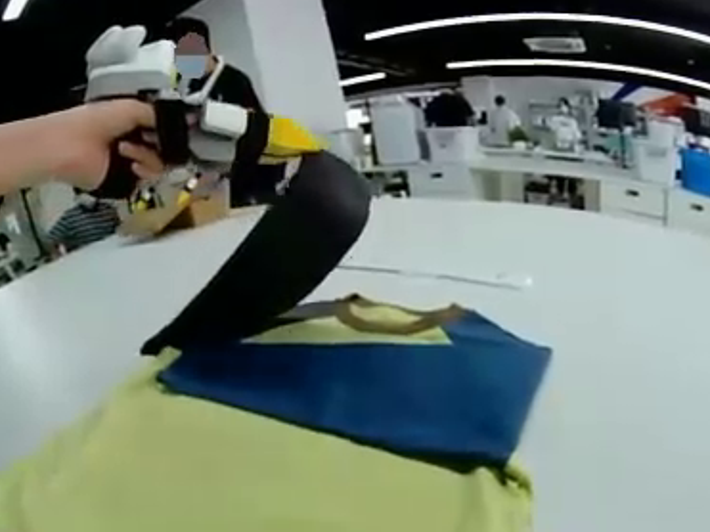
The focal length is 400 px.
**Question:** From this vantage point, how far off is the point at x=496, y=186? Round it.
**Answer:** 2.87 m

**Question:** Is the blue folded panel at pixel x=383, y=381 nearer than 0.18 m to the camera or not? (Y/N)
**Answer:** N

